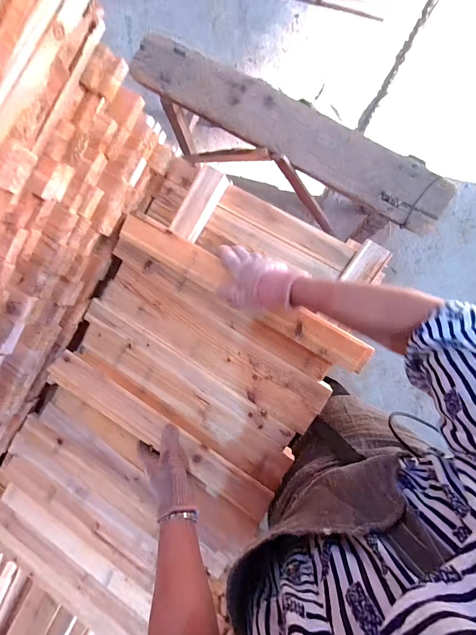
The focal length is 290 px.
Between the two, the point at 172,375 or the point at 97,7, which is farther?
the point at 172,375

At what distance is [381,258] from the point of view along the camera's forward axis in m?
0.53

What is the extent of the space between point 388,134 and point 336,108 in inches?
33.05

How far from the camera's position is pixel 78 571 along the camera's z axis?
0.63 meters

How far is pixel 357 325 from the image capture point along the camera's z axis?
37.8 centimetres

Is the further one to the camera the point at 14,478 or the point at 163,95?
the point at 163,95

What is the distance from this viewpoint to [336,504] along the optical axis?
0.806 ft

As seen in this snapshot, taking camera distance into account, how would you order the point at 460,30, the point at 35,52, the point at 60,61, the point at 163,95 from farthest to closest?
1. the point at 460,30
2. the point at 163,95
3. the point at 60,61
4. the point at 35,52

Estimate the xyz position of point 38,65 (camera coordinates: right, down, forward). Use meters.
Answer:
(-0.204, -0.258, 0.294)

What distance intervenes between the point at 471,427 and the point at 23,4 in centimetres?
50.8

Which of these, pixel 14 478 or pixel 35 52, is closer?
pixel 35 52

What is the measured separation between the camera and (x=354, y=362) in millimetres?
481

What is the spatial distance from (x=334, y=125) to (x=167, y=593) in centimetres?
105.8

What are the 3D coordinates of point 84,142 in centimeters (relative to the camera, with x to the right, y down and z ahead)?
(-21.2, -24.1, 39.5)

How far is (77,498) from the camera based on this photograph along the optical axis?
24.72 inches

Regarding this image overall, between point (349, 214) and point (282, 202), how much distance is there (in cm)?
28.7

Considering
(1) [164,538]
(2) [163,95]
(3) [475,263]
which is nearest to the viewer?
(1) [164,538]

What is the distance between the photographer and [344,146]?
802 millimetres

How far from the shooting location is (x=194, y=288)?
56.8 centimetres

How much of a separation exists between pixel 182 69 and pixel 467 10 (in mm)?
1427

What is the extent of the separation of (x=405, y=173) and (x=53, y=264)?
0.85 meters

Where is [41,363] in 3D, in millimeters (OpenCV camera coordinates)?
(-392, 91, 572)

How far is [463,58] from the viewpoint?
4.535 feet
